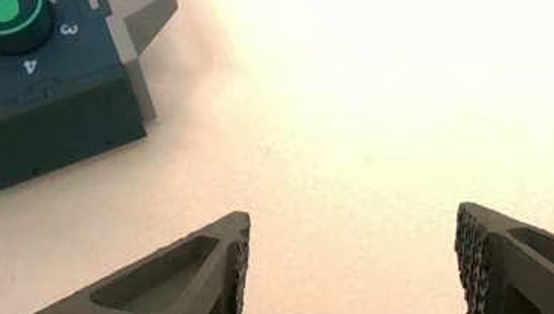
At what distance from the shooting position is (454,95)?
45.9 centimetres

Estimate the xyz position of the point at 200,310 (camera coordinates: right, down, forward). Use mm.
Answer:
(-11, 23, 100)

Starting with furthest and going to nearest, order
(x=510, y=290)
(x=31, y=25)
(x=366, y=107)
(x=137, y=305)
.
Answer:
(x=366, y=107)
(x=31, y=25)
(x=510, y=290)
(x=137, y=305)

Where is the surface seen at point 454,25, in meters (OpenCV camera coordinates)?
(0.137, -0.102, 0.486)

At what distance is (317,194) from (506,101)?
0.507 ft

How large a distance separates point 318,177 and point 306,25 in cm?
12.6

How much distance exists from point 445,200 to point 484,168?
0.038 m

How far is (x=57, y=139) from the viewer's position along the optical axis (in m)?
0.409

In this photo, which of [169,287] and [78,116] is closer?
[169,287]

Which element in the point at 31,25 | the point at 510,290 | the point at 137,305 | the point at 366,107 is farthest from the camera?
the point at 366,107

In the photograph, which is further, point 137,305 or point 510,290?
point 510,290

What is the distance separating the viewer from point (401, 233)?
0.417 metres

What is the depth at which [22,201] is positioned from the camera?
1.430ft

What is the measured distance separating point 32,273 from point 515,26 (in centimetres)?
38.2

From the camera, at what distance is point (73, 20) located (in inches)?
15.70

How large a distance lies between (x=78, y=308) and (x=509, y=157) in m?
0.395

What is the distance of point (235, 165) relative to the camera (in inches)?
17.41

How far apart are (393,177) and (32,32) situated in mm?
242

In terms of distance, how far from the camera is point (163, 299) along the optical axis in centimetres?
9.5

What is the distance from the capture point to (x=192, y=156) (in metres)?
0.446

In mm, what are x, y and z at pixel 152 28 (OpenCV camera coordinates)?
(-80, -84, 424)

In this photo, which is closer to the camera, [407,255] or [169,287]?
[169,287]

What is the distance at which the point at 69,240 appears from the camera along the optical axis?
1.392ft
